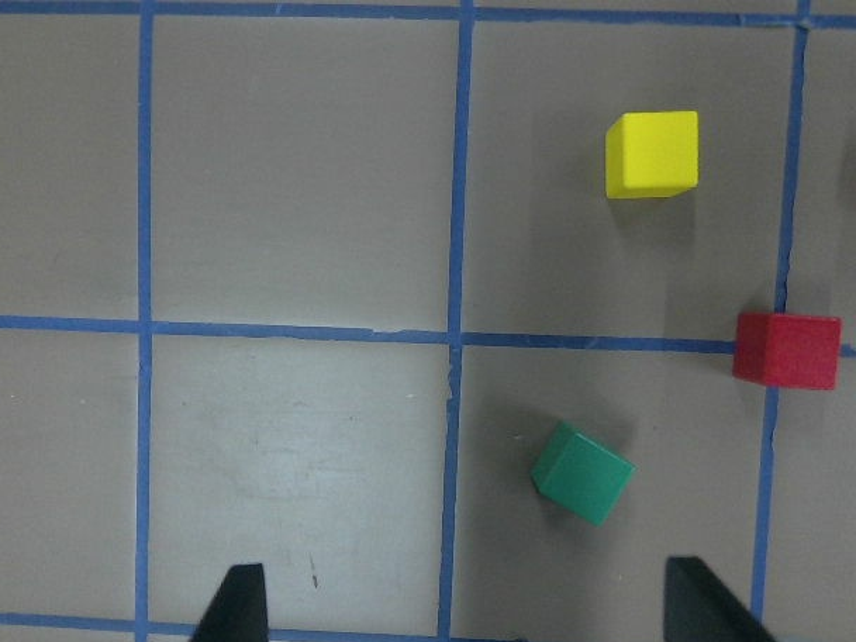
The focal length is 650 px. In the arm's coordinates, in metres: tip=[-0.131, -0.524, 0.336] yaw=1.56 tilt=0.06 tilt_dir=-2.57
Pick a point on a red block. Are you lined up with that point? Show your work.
Red block: at (786, 351)
Spot straight below the gripper: (441, 390)
Gap right in the image ~ 0.234 m
Gap up in the image ~ 0.032 m
Image right, in the arm's axes = (cos(yaw), sin(yaw)) = (cos(1.56), sin(1.56)) = (0.011, 1.000)
Image up, in the arm's axes = (-sin(yaw), cos(yaw)) = (-1.000, 0.011)
Move = gap right * image right + gap up * image up = 0.234 * (0.011, 1.000) + 0.032 * (-1.000, 0.011) = (-0.029, 0.234) m
New position = tip + move = (-0.131, -0.524) + (-0.029, 0.234) = (-0.160, -0.290) m
Length of the move = sqrt((-0.029)**2 + 0.234**2) = 0.236 m
Lined up (within 0.02 m)? 0.236 >= 0.02, so no
